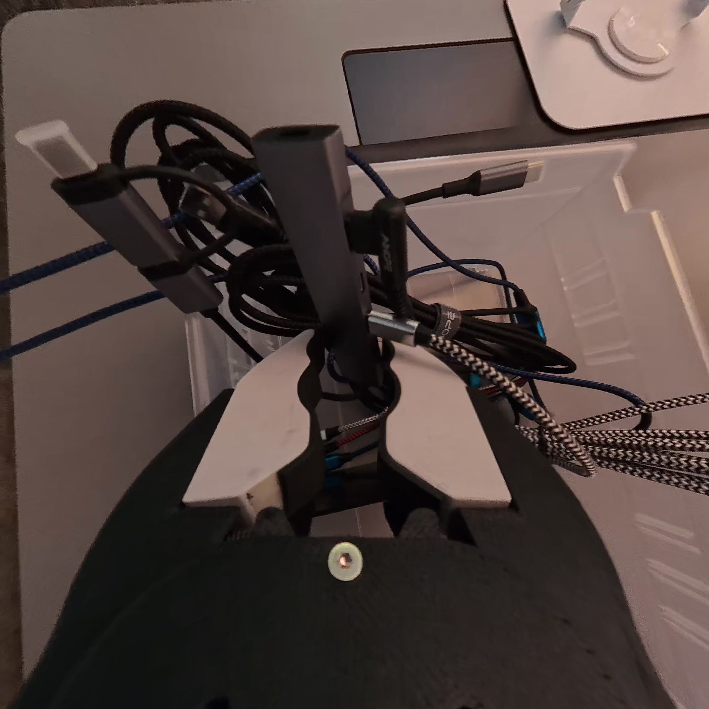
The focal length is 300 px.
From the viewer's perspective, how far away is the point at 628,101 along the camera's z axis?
0.269 metres

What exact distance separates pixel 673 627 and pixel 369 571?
21.7cm

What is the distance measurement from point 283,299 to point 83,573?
0.327ft

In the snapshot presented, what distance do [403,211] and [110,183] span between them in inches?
2.73

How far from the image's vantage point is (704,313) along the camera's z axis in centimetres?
24.4

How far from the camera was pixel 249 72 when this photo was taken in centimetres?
25.2

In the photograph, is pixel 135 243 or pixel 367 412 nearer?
pixel 135 243

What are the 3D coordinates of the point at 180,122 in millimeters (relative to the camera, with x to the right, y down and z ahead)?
(-59, -79, 101)

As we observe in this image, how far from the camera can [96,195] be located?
71 millimetres

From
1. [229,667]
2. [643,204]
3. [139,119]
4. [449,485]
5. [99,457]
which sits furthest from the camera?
[643,204]

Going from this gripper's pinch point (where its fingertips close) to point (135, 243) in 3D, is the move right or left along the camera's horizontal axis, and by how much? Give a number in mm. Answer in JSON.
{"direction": "left", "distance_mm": 61}

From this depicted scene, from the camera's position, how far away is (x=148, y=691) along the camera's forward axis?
38 mm

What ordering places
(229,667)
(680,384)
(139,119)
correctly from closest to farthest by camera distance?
1. (229,667)
2. (139,119)
3. (680,384)

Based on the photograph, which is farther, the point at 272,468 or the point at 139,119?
the point at 139,119

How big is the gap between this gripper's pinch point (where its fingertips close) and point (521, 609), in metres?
0.113

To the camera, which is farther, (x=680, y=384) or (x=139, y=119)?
(x=680, y=384)

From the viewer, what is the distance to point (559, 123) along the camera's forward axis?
0.854 feet

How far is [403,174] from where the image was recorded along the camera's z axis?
5.38 inches

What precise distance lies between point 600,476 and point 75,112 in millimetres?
461

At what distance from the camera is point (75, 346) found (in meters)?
0.207

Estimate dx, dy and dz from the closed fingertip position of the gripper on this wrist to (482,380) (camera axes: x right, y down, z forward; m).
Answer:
(0.086, 0.027, 0.056)

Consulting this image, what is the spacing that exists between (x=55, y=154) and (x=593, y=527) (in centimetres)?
13.6

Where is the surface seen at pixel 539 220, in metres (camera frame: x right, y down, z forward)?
(0.115, -0.083, 0.184)

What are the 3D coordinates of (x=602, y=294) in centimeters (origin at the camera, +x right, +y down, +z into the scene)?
(13.6, -3.3, 16.3)

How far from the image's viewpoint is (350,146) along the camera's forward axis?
0.248m

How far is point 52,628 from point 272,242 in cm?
26.8

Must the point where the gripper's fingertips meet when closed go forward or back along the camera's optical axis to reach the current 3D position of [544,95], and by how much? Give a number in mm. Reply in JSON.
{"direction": "forward", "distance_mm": 120}
